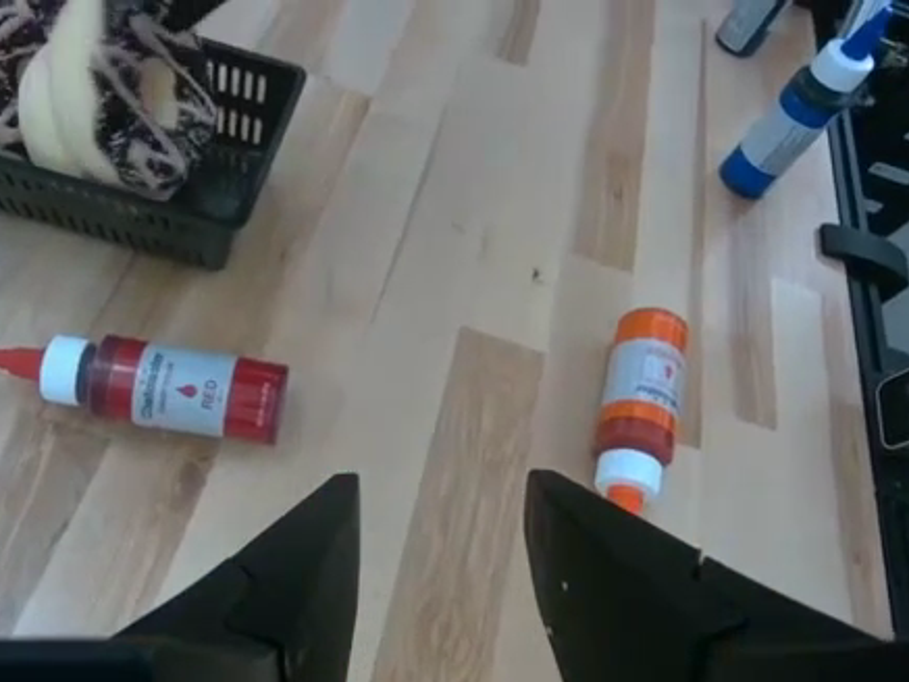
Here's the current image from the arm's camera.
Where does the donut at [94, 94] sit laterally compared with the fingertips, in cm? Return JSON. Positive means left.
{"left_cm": 13.6}
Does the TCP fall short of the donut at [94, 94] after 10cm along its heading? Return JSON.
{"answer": true}
